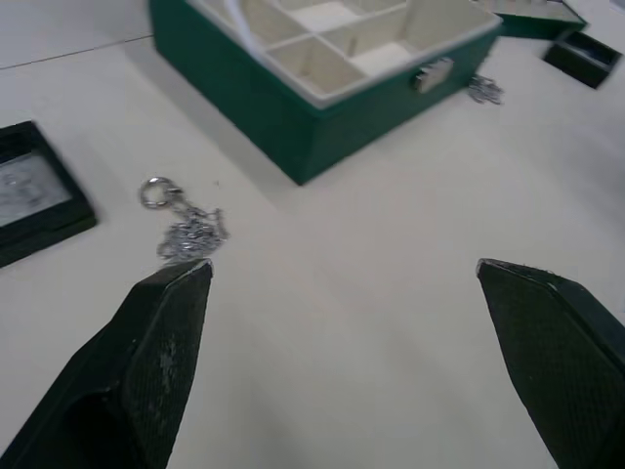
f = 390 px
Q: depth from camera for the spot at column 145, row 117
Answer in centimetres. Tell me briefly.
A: It's 25.1 centimeters away.
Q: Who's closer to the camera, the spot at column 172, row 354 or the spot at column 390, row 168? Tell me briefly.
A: The spot at column 172, row 354 is closer to the camera.
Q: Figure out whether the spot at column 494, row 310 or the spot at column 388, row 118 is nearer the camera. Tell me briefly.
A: The spot at column 494, row 310 is the nearer one.
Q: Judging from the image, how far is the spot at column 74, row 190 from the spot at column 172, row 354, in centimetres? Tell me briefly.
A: Roughly 16.4 centimeters in a straight line.
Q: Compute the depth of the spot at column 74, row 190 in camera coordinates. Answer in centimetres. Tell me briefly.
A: The camera is 19.5 centimeters from the spot at column 74, row 190.
